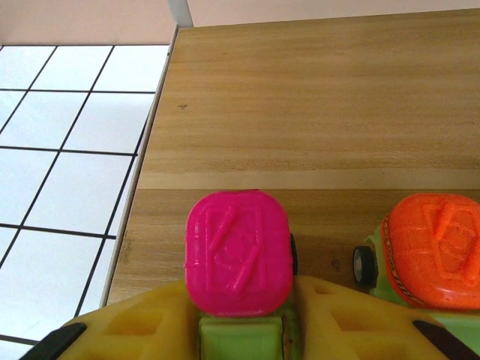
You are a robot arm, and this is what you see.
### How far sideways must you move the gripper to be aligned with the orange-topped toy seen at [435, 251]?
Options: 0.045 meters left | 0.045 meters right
0.045 meters right

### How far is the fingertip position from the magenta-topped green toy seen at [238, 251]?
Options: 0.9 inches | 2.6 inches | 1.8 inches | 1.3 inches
1.3 inches

